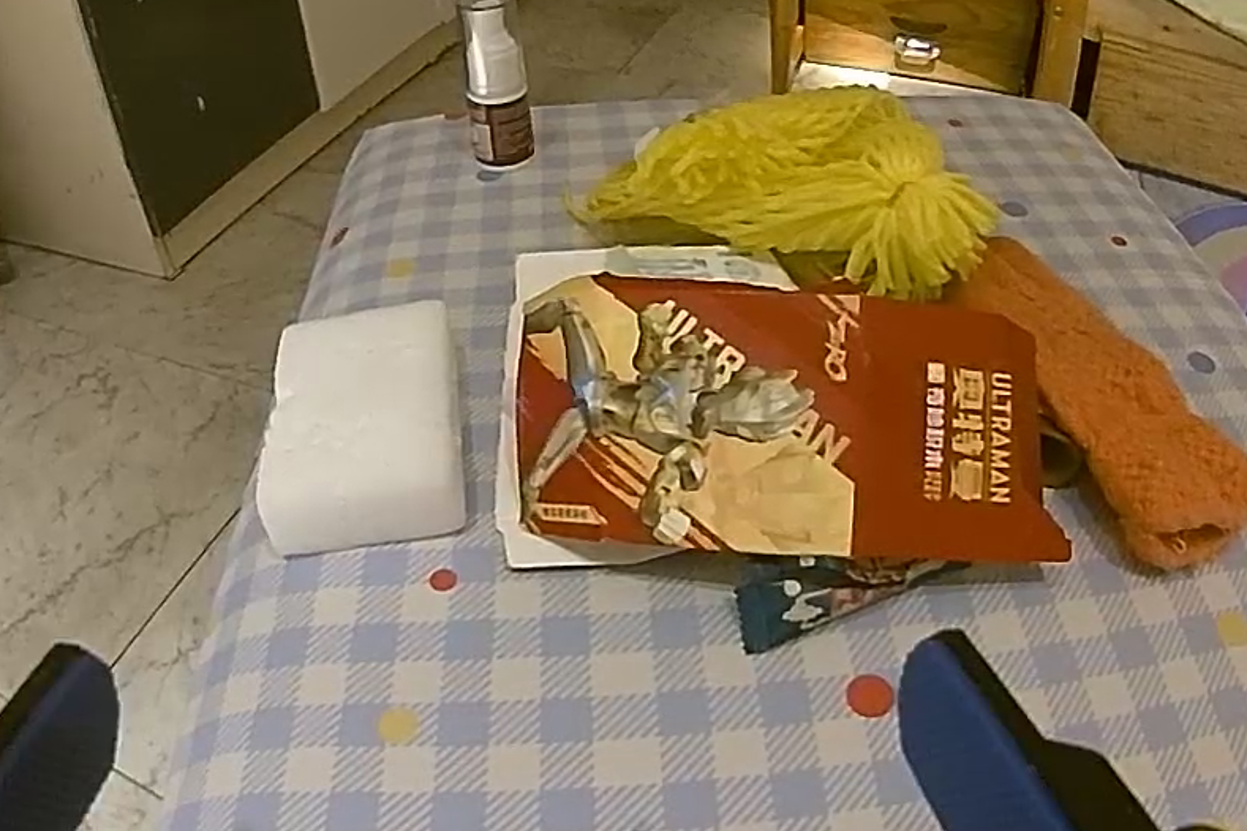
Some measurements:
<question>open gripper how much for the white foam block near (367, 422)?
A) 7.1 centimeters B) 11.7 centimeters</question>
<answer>A) 7.1 centimeters</answer>
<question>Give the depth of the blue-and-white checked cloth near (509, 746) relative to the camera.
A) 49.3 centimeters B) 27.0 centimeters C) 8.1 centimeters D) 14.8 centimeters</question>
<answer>B) 27.0 centimeters</answer>
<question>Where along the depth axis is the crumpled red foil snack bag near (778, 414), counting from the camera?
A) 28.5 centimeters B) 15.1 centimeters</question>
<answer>A) 28.5 centimeters</answer>
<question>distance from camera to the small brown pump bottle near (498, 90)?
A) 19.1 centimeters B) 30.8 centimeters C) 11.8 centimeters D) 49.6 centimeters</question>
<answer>D) 49.6 centimeters</answer>
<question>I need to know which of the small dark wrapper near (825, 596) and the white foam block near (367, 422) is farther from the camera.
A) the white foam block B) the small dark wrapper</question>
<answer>A) the white foam block</answer>
